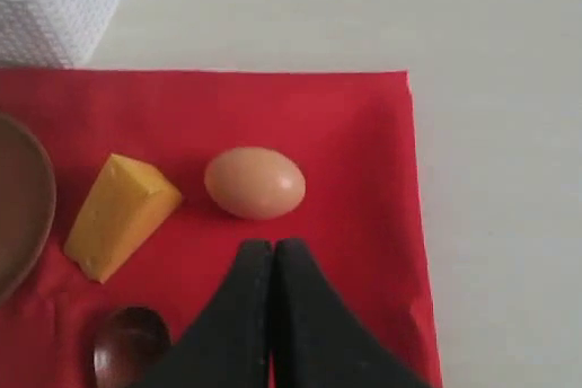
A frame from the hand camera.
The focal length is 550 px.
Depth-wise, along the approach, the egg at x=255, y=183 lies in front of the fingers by eighteen centimetres.
